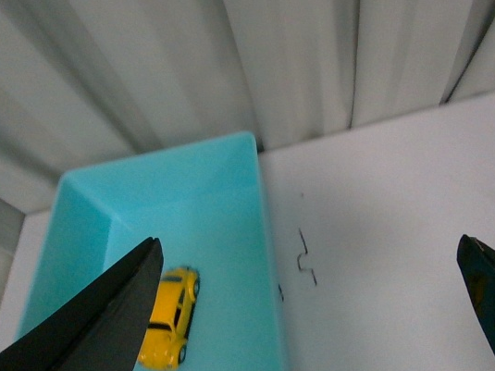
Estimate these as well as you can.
After flipping this image so top swaps with bottom, is the teal bin at [169, 205] on the left or right? Format: JSON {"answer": "left"}
If the camera rolled a half turn around its lens axis, which side of the image would the toy at [163, 351] be on, right or left? Format: JSON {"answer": "right"}
